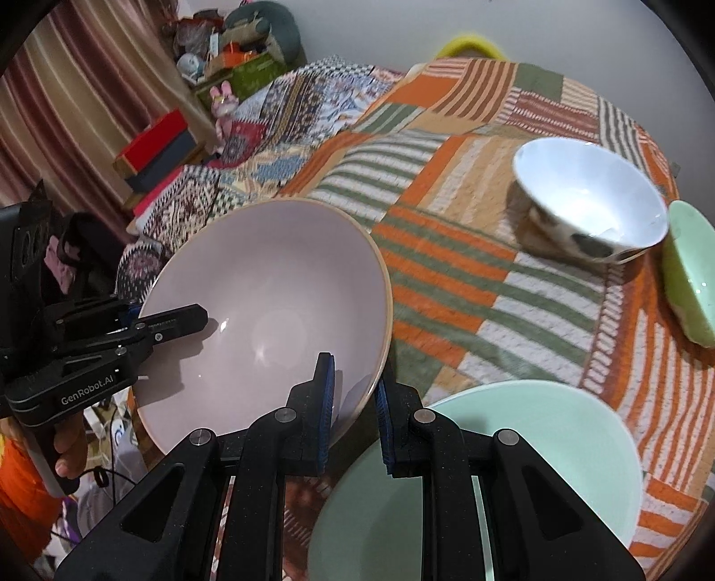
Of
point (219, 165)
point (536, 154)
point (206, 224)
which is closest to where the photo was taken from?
point (536, 154)

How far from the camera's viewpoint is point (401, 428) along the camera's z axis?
7.5cm

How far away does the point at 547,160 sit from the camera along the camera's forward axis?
18.1 centimetres

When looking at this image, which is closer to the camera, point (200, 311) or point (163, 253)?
point (200, 311)

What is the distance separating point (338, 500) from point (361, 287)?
0.11 metres

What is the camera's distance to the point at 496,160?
0.769 feet

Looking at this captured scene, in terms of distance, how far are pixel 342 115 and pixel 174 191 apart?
1.567 ft

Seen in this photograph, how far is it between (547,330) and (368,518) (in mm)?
150

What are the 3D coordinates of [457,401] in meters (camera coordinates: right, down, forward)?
(0.054, 0.052, 0.123)

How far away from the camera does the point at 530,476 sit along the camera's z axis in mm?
49

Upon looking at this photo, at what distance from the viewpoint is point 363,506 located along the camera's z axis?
0.348 ft

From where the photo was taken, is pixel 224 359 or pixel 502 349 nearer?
pixel 502 349

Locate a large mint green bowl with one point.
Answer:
[577, 447]

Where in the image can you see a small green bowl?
(693,277)

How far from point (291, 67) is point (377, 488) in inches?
68.46

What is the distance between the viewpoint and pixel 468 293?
0.589 ft

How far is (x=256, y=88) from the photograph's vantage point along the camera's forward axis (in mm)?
1044

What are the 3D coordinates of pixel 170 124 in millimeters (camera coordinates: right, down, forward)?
(-617, -593, 663)

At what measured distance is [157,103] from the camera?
96.0cm
